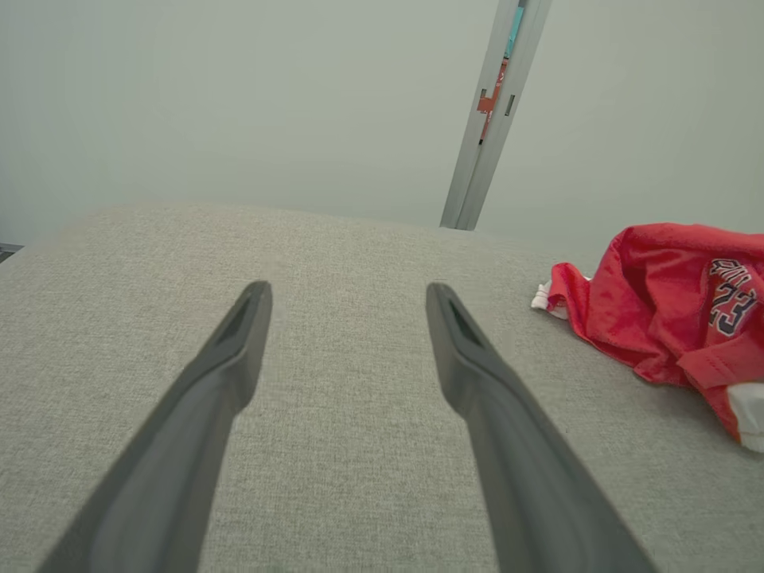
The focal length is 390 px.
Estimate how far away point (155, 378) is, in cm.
23.3
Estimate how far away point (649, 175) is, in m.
0.723
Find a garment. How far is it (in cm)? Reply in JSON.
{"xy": [695, 310], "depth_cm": 24.9}
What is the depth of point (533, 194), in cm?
75.2
